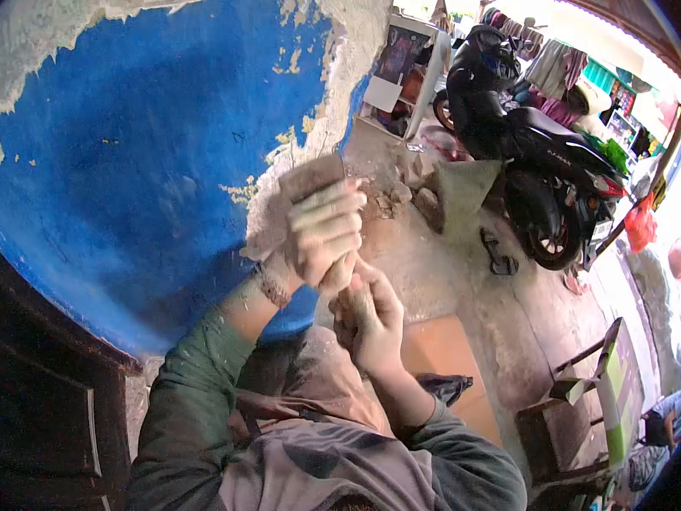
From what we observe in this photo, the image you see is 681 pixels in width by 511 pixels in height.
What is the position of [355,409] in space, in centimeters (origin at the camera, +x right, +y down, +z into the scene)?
(3.5, 32.7, 49.0)

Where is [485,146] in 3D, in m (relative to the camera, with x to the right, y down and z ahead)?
(1.034, -0.748, 1.529)

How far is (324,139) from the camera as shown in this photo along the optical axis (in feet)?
0.81

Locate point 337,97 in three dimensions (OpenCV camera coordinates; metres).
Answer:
(-0.001, -0.144, 0.210)

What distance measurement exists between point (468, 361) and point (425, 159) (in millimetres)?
1064

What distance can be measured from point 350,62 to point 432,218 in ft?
3.74

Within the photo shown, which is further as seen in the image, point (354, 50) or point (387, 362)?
point (387, 362)

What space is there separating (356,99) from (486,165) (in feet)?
4.50

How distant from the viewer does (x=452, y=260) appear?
3.875 ft

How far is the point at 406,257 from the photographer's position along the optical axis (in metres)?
1.09

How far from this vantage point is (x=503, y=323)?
3.385 ft

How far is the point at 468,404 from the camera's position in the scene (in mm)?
795

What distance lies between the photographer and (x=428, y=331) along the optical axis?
0.94 meters

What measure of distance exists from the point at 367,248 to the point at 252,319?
0.82 m

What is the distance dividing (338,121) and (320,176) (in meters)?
0.06

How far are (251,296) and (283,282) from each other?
0.04 metres

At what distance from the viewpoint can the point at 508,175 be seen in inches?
50.61

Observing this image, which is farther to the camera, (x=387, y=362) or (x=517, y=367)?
(x=517, y=367)

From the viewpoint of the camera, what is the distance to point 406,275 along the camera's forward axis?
1.03m

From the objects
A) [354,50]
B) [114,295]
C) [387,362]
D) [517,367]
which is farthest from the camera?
[517,367]

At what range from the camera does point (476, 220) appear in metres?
1.27

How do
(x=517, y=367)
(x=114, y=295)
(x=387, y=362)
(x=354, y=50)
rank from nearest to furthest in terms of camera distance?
(x=354, y=50)
(x=387, y=362)
(x=114, y=295)
(x=517, y=367)
